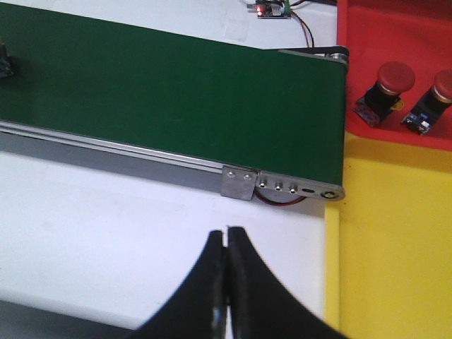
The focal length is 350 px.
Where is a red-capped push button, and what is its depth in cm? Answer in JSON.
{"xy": [396, 77], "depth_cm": 36.2}
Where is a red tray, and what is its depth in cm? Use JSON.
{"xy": [382, 31], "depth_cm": 49.8}
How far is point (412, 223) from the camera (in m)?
0.37
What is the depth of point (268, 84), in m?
0.36
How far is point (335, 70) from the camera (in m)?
0.38
